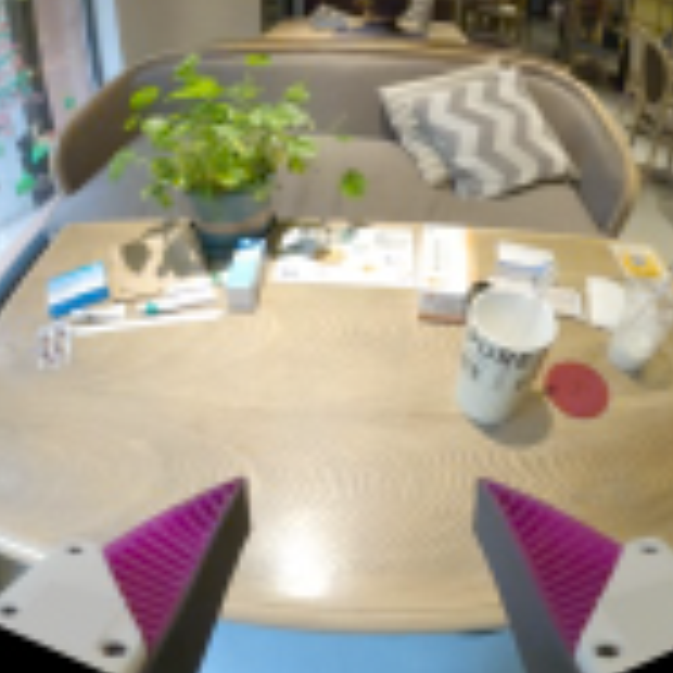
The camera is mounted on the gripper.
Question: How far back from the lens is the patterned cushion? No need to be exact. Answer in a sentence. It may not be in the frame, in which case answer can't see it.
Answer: It's roughly 1265 mm from the lens.

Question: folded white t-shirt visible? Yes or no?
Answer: no

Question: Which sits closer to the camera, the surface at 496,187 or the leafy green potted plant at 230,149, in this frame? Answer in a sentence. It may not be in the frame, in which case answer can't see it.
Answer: The leafy green potted plant at 230,149 is nearer.

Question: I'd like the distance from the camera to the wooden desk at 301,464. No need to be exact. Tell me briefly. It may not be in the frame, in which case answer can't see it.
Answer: About 482 mm from the camera.

